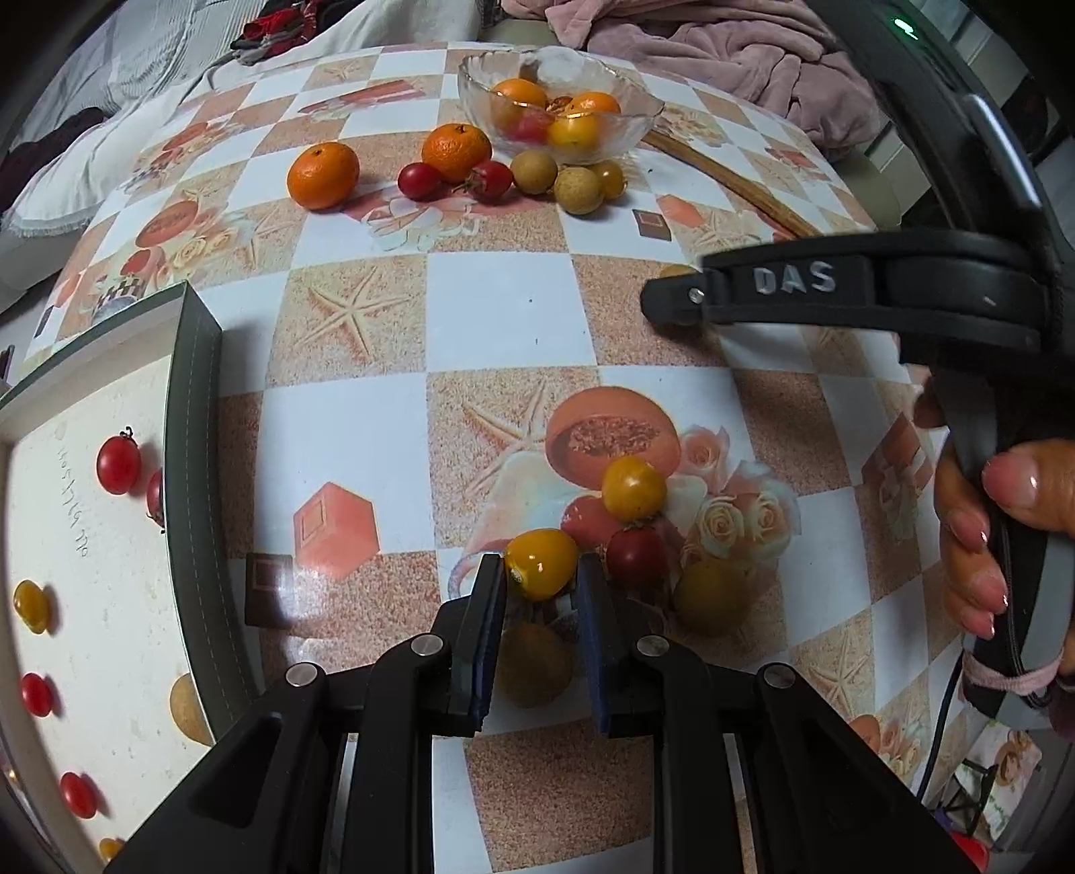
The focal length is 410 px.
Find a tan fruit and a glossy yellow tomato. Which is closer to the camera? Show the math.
Tan fruit: at (576, 189), depth ~ 17.2 cm
Glossy yellow tomato: at (543, 557), depth ~ 11.5 cm
Compare the depths: 11.5 < 17.2
Closer: glossy yellow tomato
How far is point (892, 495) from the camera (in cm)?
17.7
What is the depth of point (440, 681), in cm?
7.1
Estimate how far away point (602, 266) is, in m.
0.181
